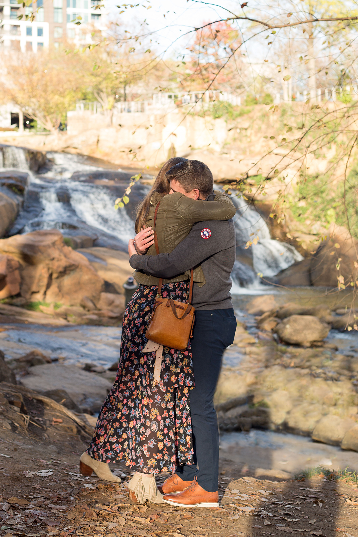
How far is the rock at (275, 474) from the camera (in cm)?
428.9
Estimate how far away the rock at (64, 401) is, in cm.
467.6
